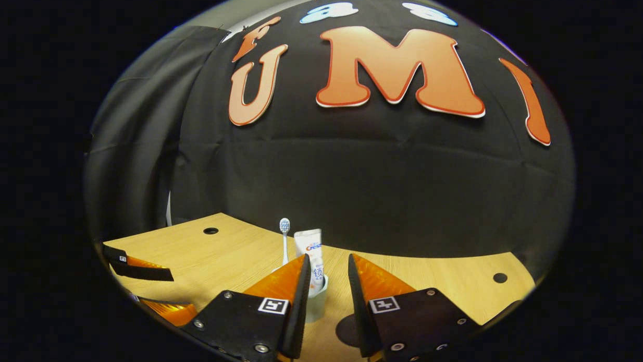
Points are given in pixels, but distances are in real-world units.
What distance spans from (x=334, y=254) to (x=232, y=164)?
0.451 metres

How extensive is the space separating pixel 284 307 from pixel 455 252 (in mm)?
399

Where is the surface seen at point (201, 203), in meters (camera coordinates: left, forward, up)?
(0.523, 0.586, -0.105)

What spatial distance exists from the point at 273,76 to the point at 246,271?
546 mm

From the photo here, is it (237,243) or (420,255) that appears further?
(237,243)

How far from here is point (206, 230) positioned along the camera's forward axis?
0.421 meters

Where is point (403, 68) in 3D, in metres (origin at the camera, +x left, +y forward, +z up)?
(-0.158, 0.224, 0.254)

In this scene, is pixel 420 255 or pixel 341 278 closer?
pixel 341 278

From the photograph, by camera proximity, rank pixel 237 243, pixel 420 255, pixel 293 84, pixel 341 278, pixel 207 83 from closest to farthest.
pixel 341 278
pixel 420 255
pixel 293 84
pixel 237 243
pixel 207 83

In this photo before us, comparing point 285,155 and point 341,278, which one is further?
point 285,155

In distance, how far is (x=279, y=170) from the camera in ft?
1.357

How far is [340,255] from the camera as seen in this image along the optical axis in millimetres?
355

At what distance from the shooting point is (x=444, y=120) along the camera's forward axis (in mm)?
223

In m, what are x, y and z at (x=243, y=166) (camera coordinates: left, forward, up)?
(0.244, 0.481, 0.054)

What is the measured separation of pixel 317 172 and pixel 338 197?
0.255 feet

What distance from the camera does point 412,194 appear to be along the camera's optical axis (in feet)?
0.935

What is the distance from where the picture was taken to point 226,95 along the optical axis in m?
0.516

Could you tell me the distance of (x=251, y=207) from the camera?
502 mm

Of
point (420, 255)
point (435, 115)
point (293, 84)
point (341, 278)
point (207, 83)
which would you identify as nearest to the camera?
point (435, 115)

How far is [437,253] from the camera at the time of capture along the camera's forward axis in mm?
278

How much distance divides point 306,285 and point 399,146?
0.283m

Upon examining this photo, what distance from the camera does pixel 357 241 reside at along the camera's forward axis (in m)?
0.361
